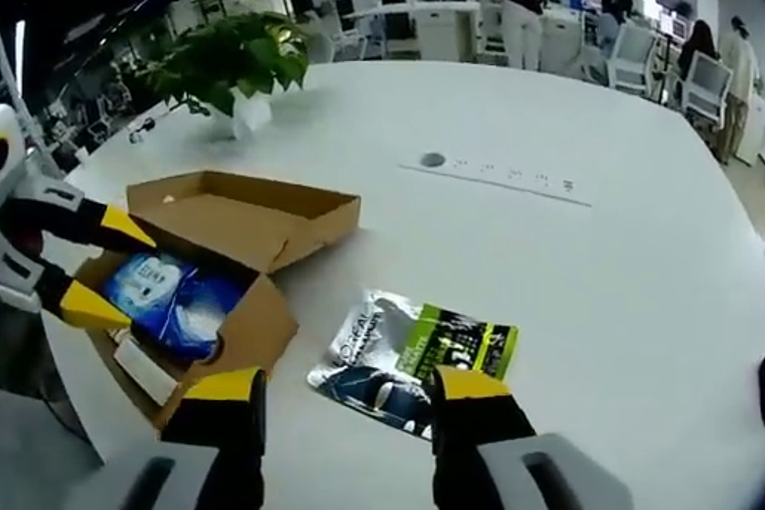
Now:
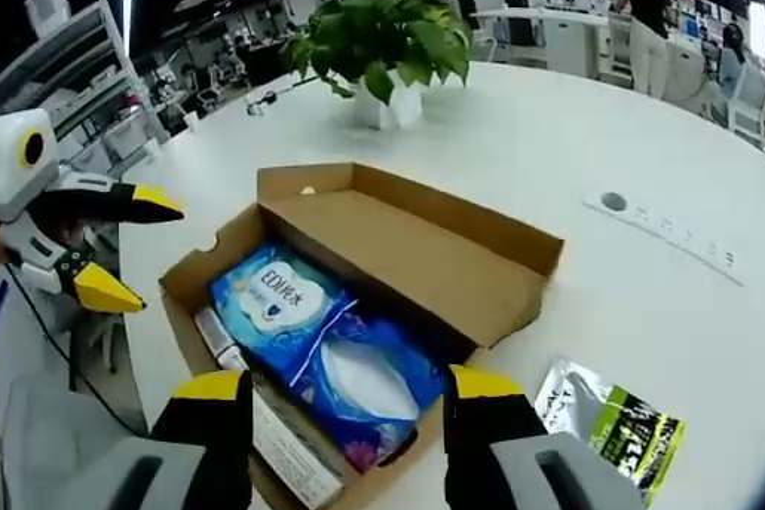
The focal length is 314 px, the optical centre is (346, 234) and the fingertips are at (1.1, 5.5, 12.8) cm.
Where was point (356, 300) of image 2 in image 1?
[197, 269]
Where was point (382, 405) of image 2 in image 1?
[210, 332]
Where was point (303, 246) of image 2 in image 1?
[164, 240]
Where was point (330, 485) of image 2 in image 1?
[173, 387]
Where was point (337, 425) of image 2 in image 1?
[187, 356]
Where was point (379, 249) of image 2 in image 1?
[210, 229]
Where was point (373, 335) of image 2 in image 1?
[207, 289]
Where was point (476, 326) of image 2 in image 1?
[261, 262]
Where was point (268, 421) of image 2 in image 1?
[141, 360]
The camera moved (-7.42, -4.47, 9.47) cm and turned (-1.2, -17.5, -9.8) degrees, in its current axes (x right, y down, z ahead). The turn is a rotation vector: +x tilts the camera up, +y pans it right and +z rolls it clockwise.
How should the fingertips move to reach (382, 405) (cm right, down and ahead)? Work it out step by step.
Match in image 1: (210, 332)
Lens distortion: too large to triangulate
Estimated depth ≈ 18.2 cm
Right of the camera ≈ 2.4 cm
Down from the camera ≈ 11.1 cm
Offset = (right, down, depth) − fingertips = (2.4, 11.1, 18.2) − (1.1, 5.5, 12.8) = (1.3, 5.6, 5.4) cm
Would the fingertips close on that exact spot? no
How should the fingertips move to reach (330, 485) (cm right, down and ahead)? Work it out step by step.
Match in image 1: (173, 387)
Lens distortion: too large to triangulate
Estimated depth ≈ 14.2 cm
Right of the camera ≈ -0.9 cm
Down from the camera ≈ 14.9 cm
Offset = (right, down, depth) − fingertips = (-0.9, 14.9, 14.2) − (1.1, 5.5, 12.8) = (-2.0, 9.4, 1.4) cm
Would the fingertips close on that exact spot? no
